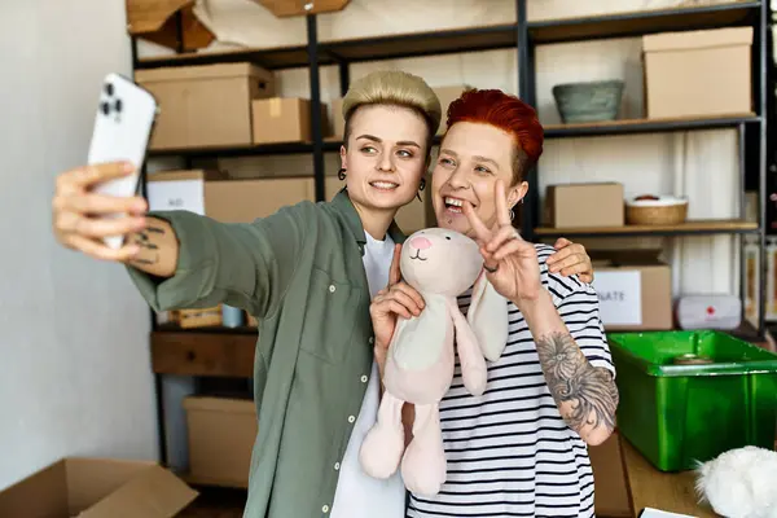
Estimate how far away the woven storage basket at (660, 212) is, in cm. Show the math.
Edges: (625, 210), (687, 210)
True size ≈ 23.7 cm
Size in pixels = 687 - 625 = 62 px
Focal length ≈ 680 px
Distance = focal length × true size / size in pixels = 680 × 23.7 / 62 = 259.9 cm
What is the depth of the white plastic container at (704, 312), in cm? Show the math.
Edges: (675, 311), (741, 311)
True size ≈ 25.7 cm
Size in pixels = 741 - 675 = 66 px
Distance = focal length × true size / size in pixels = 680 × 25.7 / 66 = 264.8 cm
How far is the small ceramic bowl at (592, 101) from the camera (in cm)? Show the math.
Edges: (552, 94), (624, 88)
True size ≈ 27.3 cm
Size in pixels = √((624 - 552)² + (94 - 88)²) = 72 px
Distance = focal length × true size / size in pixels = 680 × 27.3 / 72 = 257.8 cm
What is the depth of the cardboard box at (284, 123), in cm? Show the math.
Edges: (251, 121), (310, 121)
True size ≈ 24.2 cm
Size in pixels = 310 - 251 = 59 px
Distance = focal length × true size / size in pixels = 680 × 24.2 / 59 = 278.9 cm
